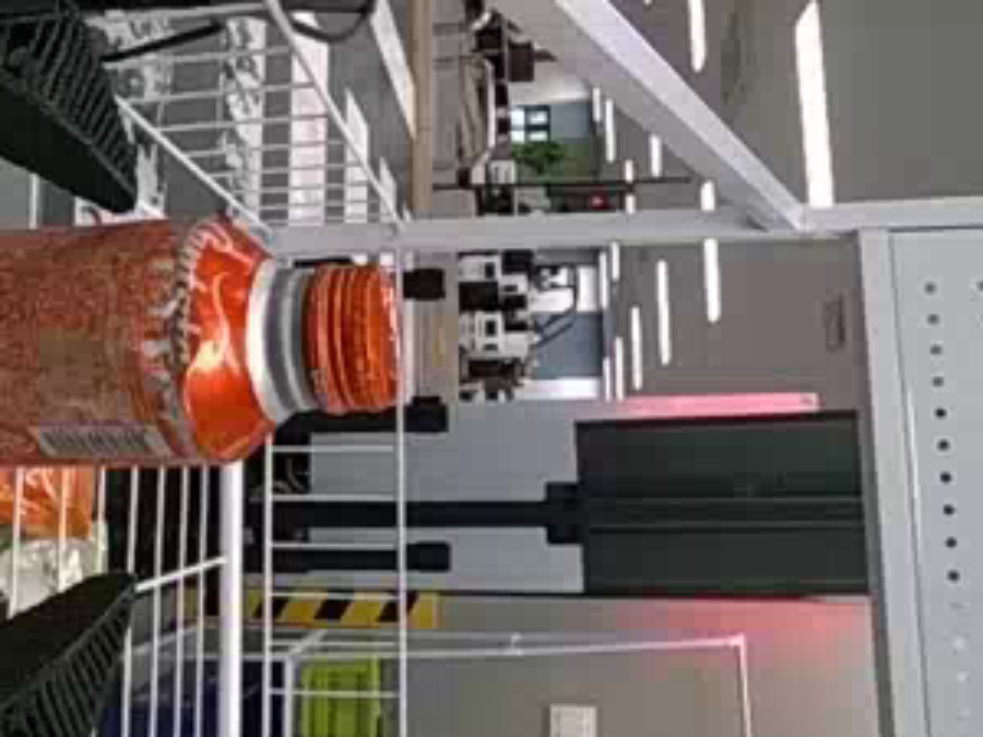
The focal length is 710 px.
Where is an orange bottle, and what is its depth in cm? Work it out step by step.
Position in the image: (90, 345)
Opposite edges: (124, 224), (124, 463)
Size in pixels = 463 − 224 = 239 px
Physical size ≈ 5.9 cm
Depth = focal length × physical size / size in pixels = 710 × 5.9 / 239 = 17.5 cm
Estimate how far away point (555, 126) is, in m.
10.780
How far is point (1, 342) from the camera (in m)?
0.163
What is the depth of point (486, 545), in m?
1.803
